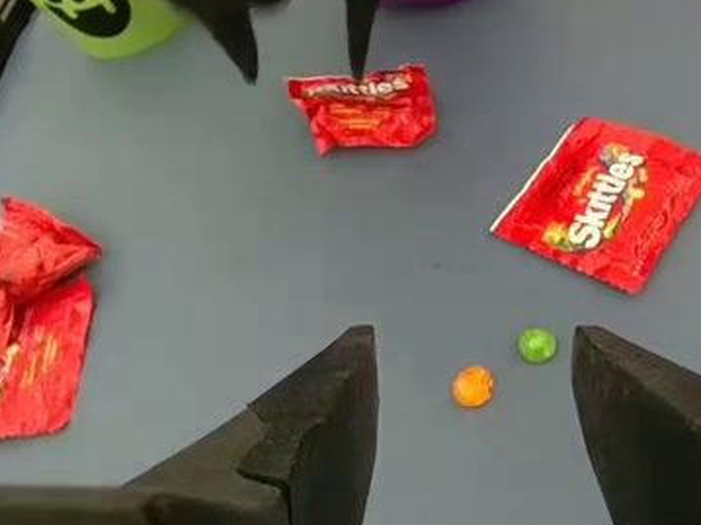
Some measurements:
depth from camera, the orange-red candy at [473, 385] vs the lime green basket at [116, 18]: closer
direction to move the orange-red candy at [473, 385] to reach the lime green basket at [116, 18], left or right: left
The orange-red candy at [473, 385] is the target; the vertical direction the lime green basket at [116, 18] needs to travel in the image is down.
